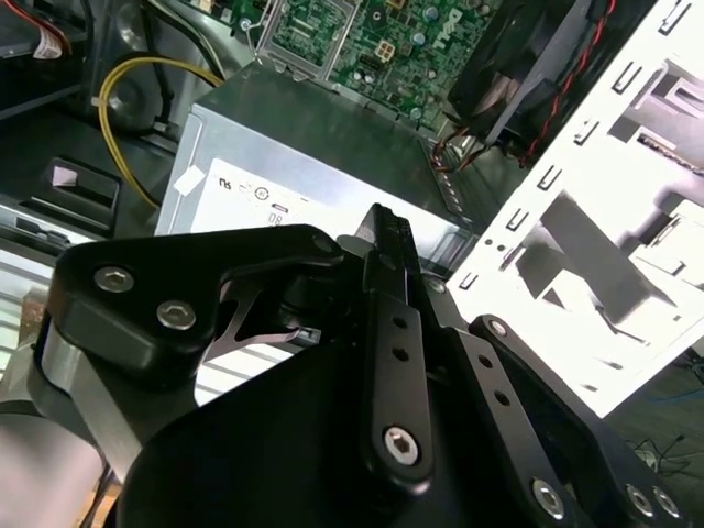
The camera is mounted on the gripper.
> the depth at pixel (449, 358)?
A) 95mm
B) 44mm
A
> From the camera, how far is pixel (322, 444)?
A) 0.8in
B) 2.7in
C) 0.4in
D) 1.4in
B
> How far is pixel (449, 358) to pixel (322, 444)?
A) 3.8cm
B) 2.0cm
A
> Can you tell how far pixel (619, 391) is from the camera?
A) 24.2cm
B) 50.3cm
B
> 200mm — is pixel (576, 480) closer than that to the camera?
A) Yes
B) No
A
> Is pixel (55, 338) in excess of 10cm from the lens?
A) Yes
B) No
B
